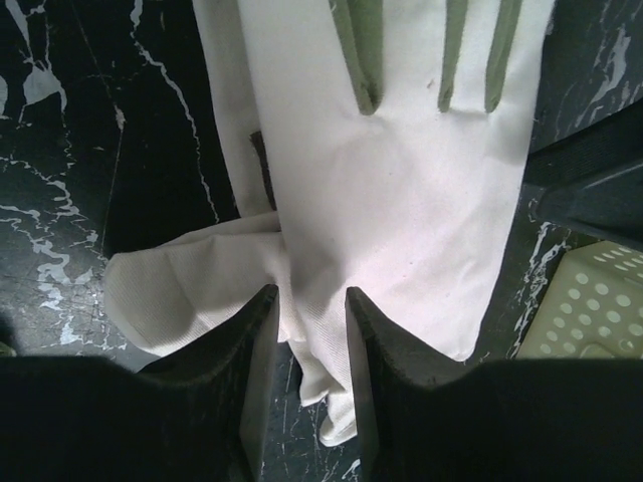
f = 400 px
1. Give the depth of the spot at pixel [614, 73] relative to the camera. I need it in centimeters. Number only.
24.4
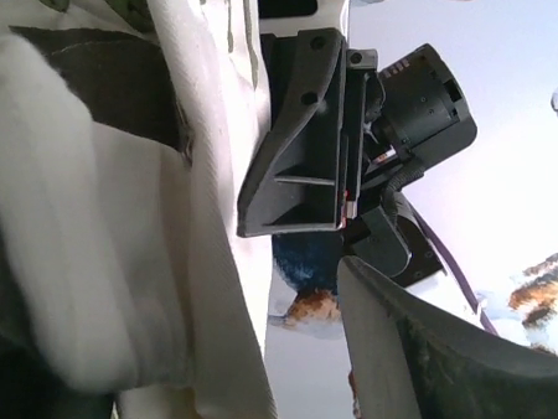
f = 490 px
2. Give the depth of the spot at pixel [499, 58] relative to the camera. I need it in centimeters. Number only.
65.2
